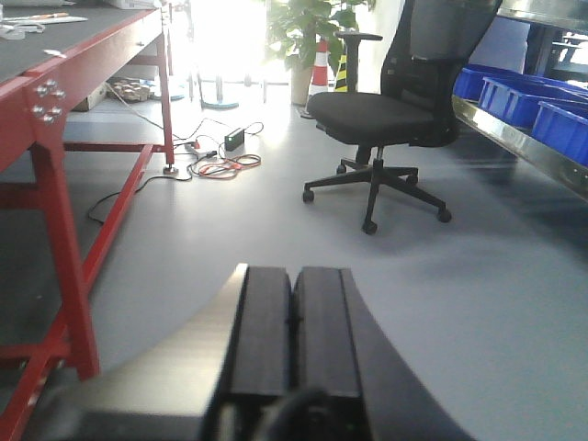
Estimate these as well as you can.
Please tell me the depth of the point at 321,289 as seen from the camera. 106 mm
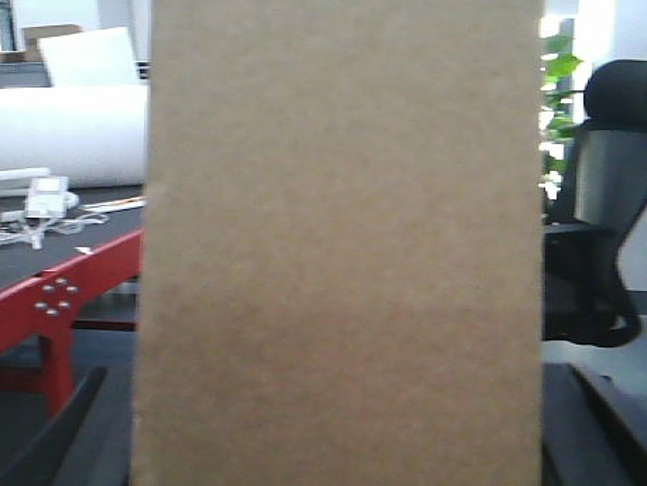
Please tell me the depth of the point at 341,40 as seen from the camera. 85 mm
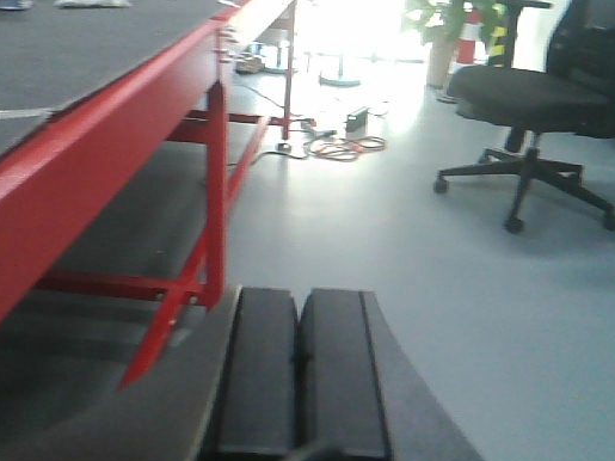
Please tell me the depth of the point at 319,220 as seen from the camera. 2020 mm
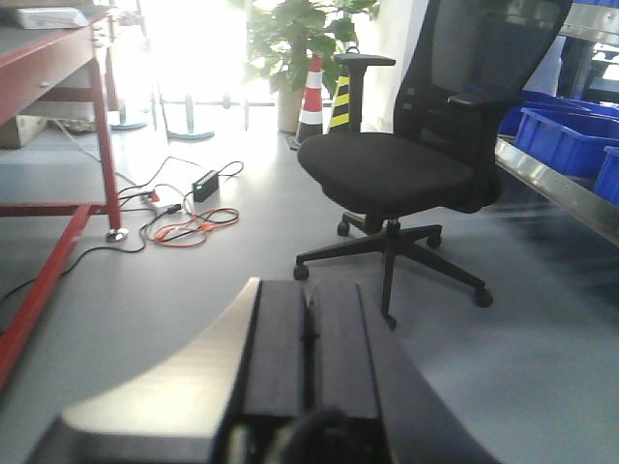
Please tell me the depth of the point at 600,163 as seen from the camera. 1562 mm
